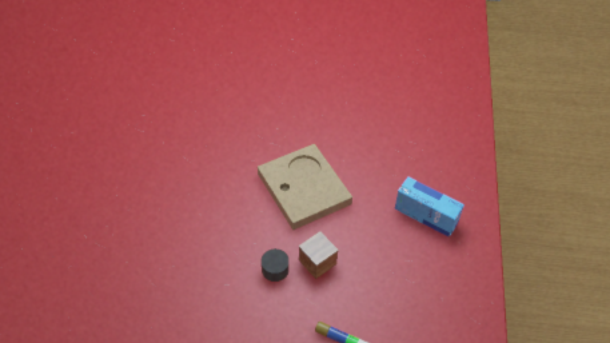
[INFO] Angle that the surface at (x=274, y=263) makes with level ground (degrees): 0
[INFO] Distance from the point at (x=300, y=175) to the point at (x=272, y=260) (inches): 4.5
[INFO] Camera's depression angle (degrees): 52
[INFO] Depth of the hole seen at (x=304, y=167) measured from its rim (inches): 0.2
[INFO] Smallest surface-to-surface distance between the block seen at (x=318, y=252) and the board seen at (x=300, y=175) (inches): 1.1
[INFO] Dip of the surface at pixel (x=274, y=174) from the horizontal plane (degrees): 0
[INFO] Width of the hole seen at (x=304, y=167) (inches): 1.4
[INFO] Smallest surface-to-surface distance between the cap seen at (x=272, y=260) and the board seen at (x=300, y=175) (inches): 1.4
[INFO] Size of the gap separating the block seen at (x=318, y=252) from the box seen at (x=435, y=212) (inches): 3.6
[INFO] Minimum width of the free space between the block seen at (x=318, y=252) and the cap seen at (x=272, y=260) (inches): 0.5
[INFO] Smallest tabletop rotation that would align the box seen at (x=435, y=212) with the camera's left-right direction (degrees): 33
